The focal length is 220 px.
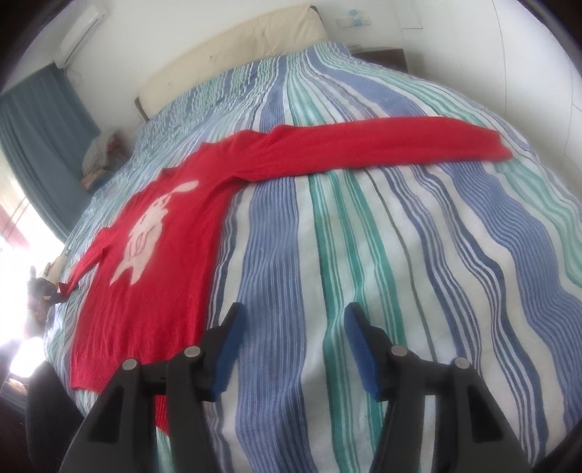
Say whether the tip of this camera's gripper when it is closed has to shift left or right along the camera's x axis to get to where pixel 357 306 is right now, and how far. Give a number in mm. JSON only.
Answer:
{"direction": "right", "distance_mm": 32}

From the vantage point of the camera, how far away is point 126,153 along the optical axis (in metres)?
1.735

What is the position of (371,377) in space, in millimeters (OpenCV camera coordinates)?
(28, 46, 68)

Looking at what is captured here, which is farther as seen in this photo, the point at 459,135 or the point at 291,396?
the point at 459,135

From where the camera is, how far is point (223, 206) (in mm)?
239

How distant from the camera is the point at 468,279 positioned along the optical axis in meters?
0.103

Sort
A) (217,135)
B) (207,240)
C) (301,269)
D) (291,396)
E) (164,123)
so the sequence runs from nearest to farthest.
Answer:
(291,396) < (301,269) < (207,240) < (217,135) < (164,123)

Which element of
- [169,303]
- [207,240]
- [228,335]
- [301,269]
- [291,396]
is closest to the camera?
[228,335]

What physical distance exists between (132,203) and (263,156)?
0.366 meters

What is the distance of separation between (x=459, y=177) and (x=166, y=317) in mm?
292

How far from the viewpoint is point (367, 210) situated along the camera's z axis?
169 millimetres

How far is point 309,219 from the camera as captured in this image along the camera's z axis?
0.602 ft

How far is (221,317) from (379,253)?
12.3 centimetres

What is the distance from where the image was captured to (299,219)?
0.616 feet

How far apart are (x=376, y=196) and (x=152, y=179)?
1.821 ft

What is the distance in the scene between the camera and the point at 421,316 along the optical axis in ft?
0.355

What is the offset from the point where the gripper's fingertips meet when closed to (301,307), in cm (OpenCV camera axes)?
(0.4, 0.1, 1.3)

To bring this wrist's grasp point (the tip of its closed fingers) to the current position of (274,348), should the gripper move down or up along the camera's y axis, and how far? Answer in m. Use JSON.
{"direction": "down", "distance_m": 0.025}

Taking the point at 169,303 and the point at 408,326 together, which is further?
the point at 169,303

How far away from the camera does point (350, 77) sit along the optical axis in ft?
1.325

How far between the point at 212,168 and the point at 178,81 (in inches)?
63.33

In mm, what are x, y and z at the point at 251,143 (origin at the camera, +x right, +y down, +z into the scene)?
(-67, -171, 327)

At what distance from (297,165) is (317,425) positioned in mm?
238

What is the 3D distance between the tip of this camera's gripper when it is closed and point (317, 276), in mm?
33

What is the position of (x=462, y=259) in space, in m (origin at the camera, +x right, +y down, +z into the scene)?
(0.108, 0.006, 0.113)

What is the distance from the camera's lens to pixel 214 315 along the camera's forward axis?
0.528 feet
